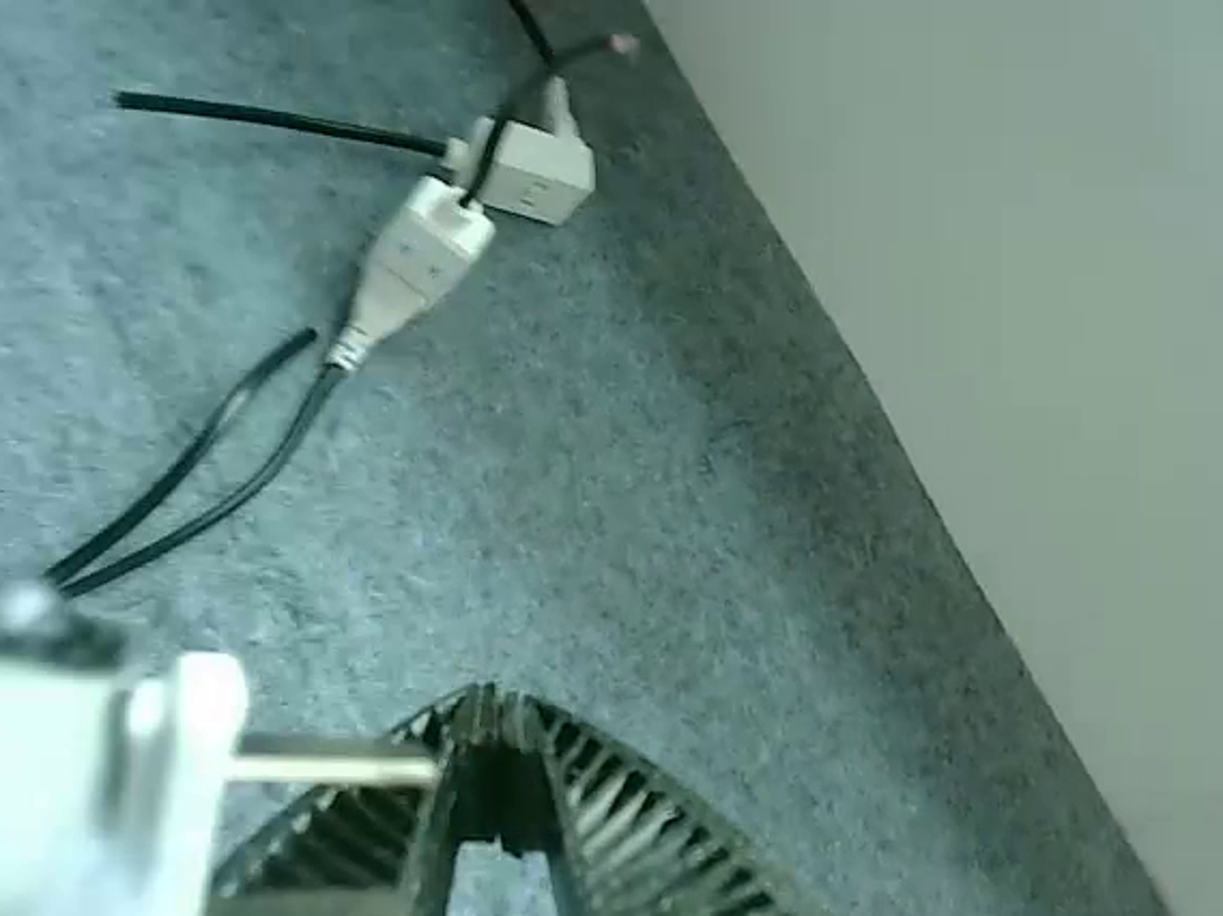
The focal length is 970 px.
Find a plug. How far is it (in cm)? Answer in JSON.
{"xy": [433, 241], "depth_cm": 32.3}
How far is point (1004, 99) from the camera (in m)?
0.373
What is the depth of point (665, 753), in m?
0.369
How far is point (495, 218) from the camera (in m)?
0.407
